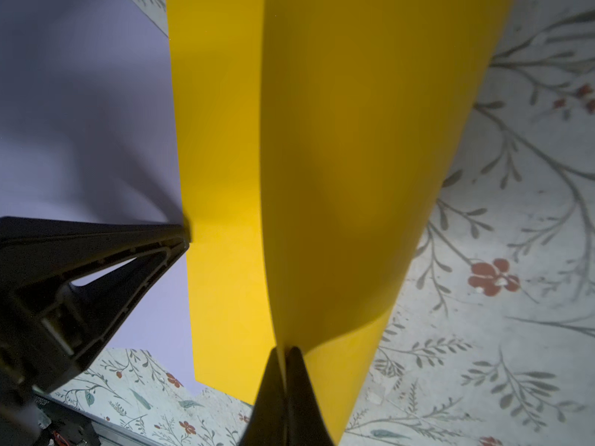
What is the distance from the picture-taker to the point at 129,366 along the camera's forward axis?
9.42 inches

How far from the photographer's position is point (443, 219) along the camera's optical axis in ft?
0.37

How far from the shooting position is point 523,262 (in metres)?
0.11

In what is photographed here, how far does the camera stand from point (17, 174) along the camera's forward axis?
18.3cm

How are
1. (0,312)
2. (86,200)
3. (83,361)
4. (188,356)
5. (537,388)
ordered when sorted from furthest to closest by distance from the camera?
(188,356)
(86,200)
(537,388)
(83,361)
(0,312)

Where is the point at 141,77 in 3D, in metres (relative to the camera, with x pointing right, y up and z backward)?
(-0.082, 0.071, -0.127)

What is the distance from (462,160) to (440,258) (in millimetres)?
43

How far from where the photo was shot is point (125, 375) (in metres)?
0.25

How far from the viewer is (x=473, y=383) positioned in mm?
140

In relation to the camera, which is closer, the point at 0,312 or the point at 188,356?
the point at 0,312

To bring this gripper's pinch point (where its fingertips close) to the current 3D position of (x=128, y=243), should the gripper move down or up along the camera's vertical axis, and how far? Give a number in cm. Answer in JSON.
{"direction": "up", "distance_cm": 4.0}

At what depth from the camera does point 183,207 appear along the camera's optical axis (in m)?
0.15

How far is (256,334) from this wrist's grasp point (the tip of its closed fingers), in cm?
8.1

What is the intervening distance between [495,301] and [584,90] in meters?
0.08

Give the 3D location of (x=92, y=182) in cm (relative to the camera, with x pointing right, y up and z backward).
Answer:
(-13.9, 2.6, -16.4)

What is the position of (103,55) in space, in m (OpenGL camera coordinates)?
(-0.104, 0.083, -0.128)

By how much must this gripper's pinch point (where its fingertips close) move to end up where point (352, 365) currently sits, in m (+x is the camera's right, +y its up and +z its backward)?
(0.034, -0.028, -0.051)

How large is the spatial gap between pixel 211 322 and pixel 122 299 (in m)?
0.06

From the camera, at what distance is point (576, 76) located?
8.6cm

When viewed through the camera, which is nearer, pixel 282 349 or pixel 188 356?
pixel 282 349

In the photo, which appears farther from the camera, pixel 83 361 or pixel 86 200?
pixel 86 200

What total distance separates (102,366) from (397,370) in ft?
0.95

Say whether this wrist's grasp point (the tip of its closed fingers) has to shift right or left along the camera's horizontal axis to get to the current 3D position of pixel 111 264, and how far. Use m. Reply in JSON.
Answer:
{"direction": "left", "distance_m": 0.082}

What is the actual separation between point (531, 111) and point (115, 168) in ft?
0.69

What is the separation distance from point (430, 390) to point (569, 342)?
0.224 ft

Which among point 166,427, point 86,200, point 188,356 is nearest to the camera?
point 86,200

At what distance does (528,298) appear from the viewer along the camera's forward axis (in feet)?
0.38
